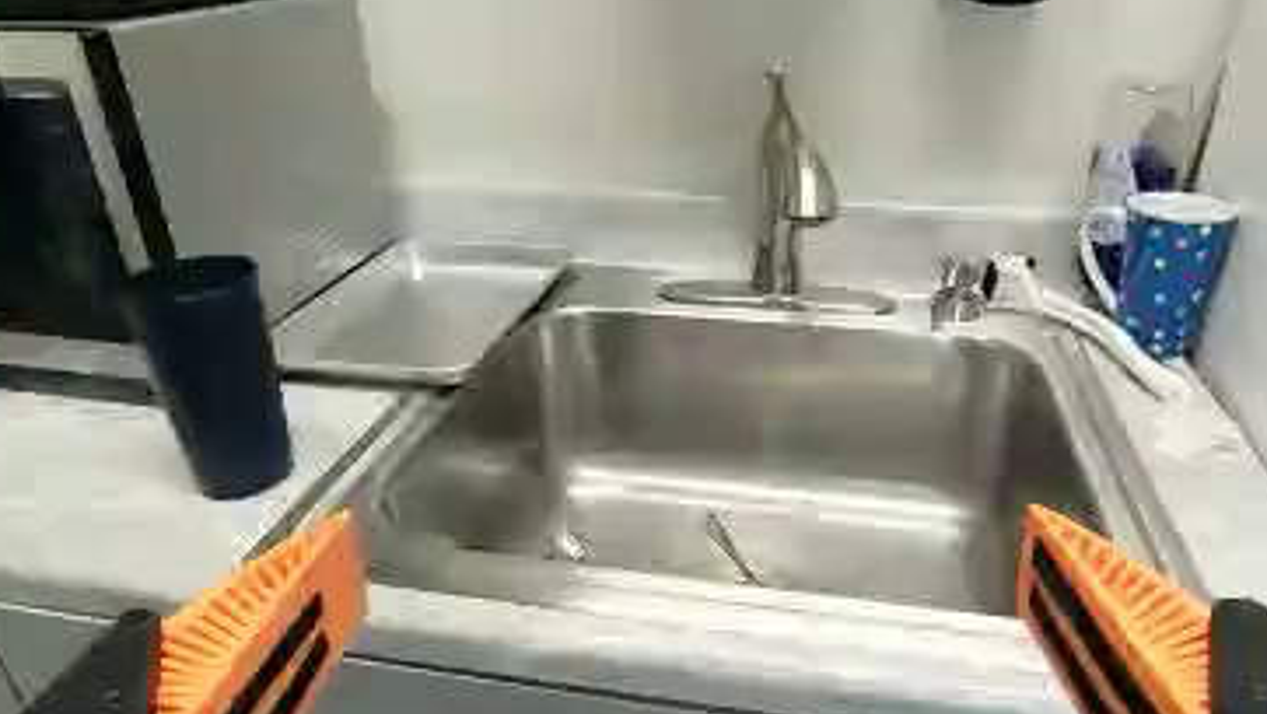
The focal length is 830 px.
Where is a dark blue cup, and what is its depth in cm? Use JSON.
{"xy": [215, 379], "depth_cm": 57.6}
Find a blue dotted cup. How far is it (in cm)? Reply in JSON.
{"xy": [1174, 274], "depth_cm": 74.3}
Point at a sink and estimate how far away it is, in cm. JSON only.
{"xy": [740, 453], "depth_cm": 93.8}
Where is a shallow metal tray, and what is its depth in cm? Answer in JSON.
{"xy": [425, 313], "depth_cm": 91.3}
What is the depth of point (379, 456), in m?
0.67
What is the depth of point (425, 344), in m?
0.84
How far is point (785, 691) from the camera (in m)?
0.48
